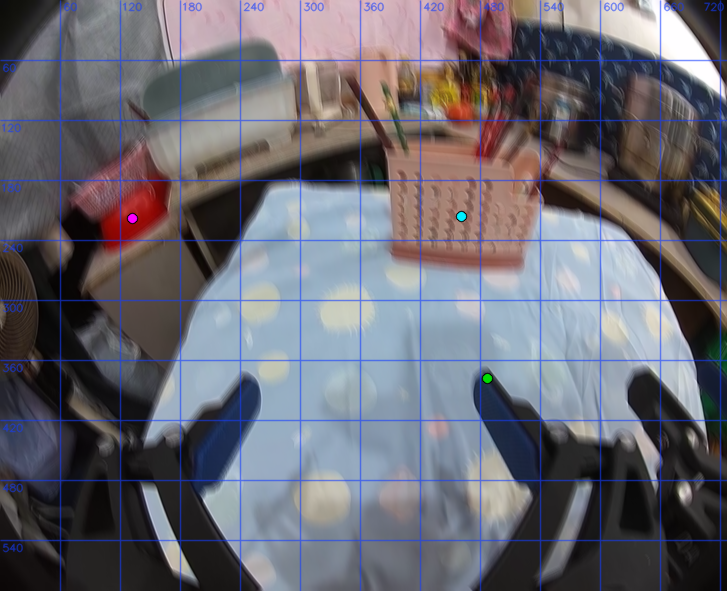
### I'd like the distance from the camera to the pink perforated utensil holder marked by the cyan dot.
29.9 cm

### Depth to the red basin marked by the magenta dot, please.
52.3 cm

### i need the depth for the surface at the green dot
9.8 cm

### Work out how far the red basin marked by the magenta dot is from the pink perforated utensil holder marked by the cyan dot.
75.9 cm

